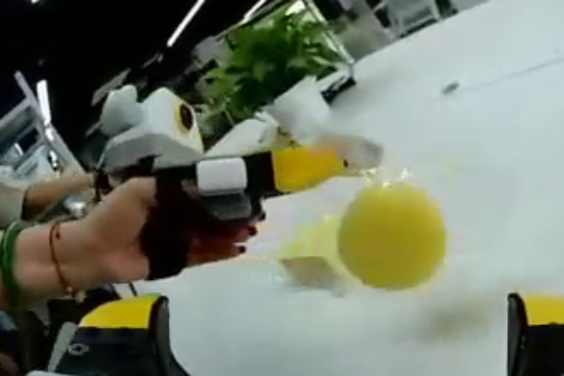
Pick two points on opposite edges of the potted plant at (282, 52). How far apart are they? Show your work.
Real size ≈ 26.1 cm
Edge pixels: (263, 108), (296, 14)
Size in pixels = √((296 − 263)² + (108 − 14)²) = 100 px
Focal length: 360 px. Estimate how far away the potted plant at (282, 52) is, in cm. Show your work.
Distance = focal length × real size ÷ size in pixels = 360 × 26.1 ÷ 100 = 94.0 cm
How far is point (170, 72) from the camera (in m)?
5.440
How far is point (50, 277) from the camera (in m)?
0.195
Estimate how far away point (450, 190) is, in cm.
39.6
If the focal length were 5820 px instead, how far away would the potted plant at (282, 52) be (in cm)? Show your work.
Distance = focal length × real size ÷ size in pixels = 5820 × 26.1 ÷ 100 = 1519.0 cm
